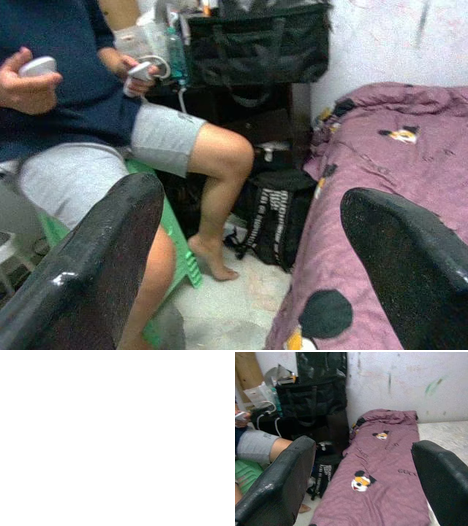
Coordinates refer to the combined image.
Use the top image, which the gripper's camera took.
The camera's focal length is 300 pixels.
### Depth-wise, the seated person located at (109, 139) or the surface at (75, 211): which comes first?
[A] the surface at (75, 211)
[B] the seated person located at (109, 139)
A

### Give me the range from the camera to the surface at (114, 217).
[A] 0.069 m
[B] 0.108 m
A

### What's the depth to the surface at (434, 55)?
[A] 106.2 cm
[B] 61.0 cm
A

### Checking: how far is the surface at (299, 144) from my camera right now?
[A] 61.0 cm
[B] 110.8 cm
B

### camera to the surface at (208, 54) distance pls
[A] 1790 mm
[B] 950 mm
B

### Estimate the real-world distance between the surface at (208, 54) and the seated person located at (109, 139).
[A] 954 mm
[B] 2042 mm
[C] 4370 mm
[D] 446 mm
D

